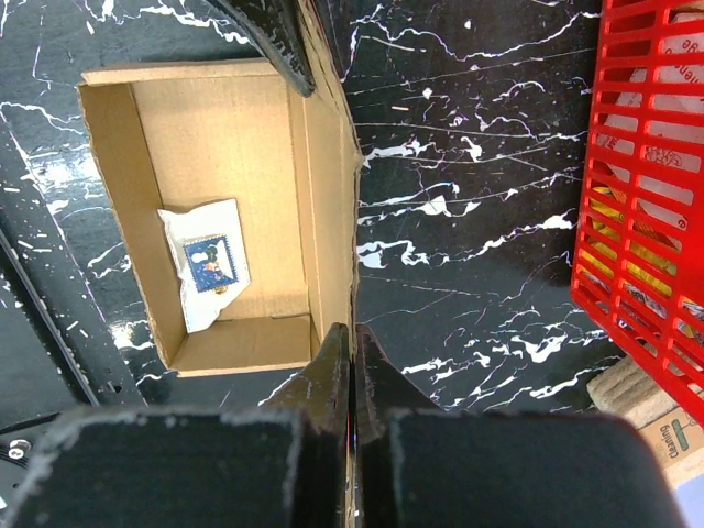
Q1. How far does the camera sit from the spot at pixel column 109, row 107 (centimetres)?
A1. 22.2

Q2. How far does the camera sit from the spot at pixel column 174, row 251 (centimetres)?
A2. 28.1

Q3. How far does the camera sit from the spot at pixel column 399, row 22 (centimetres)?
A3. 27.0

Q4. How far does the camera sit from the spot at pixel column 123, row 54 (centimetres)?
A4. 24.7

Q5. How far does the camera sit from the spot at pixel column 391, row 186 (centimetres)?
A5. 31.2

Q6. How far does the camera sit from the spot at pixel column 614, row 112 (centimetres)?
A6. 28.1

